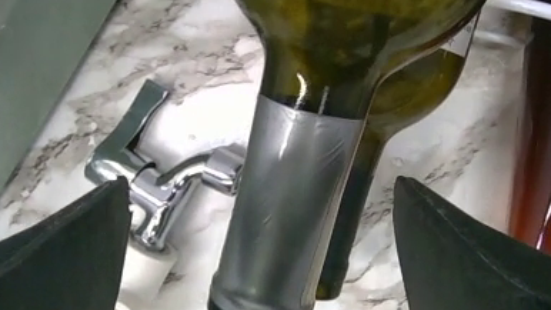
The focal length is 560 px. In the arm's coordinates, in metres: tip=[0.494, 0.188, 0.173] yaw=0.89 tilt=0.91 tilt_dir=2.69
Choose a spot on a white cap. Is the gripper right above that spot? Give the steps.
White cap: pixel (149, 267)
Going straight down, the gripper lands at: (259, 194)
Offset right in the picture ~ -0.104 m
Offset up in the picture ~ -0.055 m
Picture right, in the arm's axes = (cos(yaw), sin(yaw)) = (cos(0.89), sin(0.89)) = (0.629, 0.777)
Picture up, in the arm's axes = (-sin(yaw), cos(yaw)) = (-0.777, 0.629)
Move = offset right * picture right + offset up * picture up = -0.104 * (0.629, 0.777) + (-0.055) * (-0.777, 0.629) = (-0.023, -0.115) m
New position = tip + move = (0.494, 0.188) + (-0.023, -0.115) = (0.471, 0.073) m
Distance to move = sqrt((-0.023)**2 + (-0.115)**2) = 0.117 m
Lined up (within 0.02 m)? 0.117 >= 0.02, so no
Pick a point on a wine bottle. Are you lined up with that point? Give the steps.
Wine bottle: pixel (424, 82)
Going straight down, the gripper lands at: (259, 194)
Offset right in the picture ~ 0.039 m
Offset up in the picture ~ 0.034 m
Picture right, in the arm's axes = (cos(yaw), sin(yaw)) = (cos(0.89), sin(0.89)) = (0.629, 0.777)
Picture up, in the arm's axes = (-sin(yaw), cos(yaw)) = (-0.777, 0.629)
Move = offset right * picture right + offset up * picture up = 0.039 * (0.629, 0.777) + 0.034 * (-0.777, 0.629) = (-0.002, 0.052) m
New position = tip + move = (0.494, 0.188) + (-0.002, 0.052) = (0.492, 0.240) m
Distance to move = sqrt((-0.002)**2 + 0.052**2) = 0.052 m
Lined up (within 0.02 m)? 0.052 >= 0.02, so no
